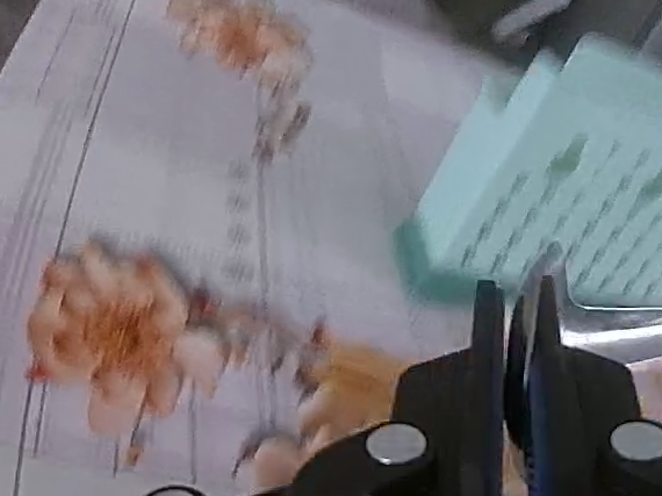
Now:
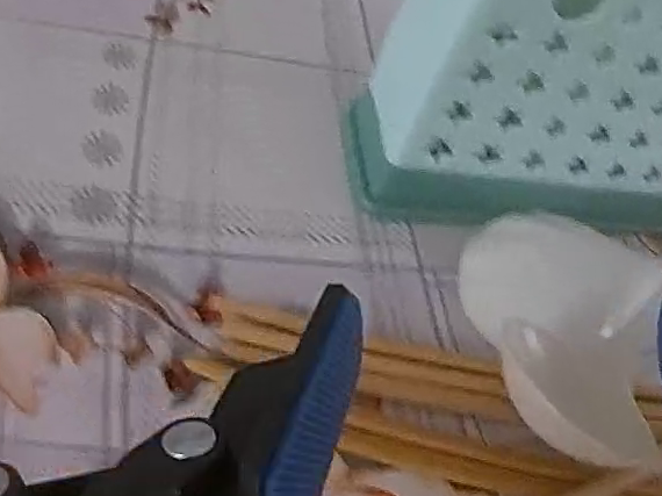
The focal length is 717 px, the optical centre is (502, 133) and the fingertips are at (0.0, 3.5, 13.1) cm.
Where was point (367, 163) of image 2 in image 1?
[414, 262]
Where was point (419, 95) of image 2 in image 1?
[455, 224]
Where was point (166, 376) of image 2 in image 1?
[297, 378]
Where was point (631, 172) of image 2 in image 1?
[592, 278]
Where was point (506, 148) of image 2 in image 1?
[511, 256]
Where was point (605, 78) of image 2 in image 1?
[577, 214]
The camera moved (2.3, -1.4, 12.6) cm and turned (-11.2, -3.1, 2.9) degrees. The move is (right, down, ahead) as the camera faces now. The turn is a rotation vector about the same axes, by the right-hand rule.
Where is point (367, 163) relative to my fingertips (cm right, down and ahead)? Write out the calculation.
Match in image 1: (414, 262)
Lens distortion: small
Corrected for the turn = (414, 262) rotated by (11.2, 3.1, -2.9) degrees = (457, 123)
Disparity in x = 457 - 367 = 90 px
Pixels from centre = 457 - 502 = -45 px
Depth = (focal length · move right - pixels from centre · move ahead) / disparity = (717 · 2.3 - (-45) · 12.6) / 90 = (1649.1 - (-567)) / 90 = 2216.1 / 90 = 24.6 cm
Right of the camera = (x - centre x) · depth / focal length = (367 - 502) · 24.6 / 717 = -4.6 cm
Down from the camera = (y - centre y) · depth / focal length = (163 - 133) · 24.6 / 717 = 1.0 cm
From the fingertips = (right, down, depth) - fingertips = (-4.6, 1.0, 24.6) - (0.0, 3.5, 13.1) = (-4.6, -2.5, 11.5) cm
Between the fingers? no
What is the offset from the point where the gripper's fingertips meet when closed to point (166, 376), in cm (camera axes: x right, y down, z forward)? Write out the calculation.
Match in image 1: (297, 378)
Lens distortion: too large to triangulate
Estimated depth ≈ 16.5 cm
Right of the camera ≈ -8.8 cm
Down from the camera ≈ 6.4 cm
From the fingertips = (right, down, depth) - fingertips = (-8.8, 6.4, 16.5) - (0.0, 3.5, 13.1) = (-8.8, 2.9, 3.4) cm
Between the fingers? no
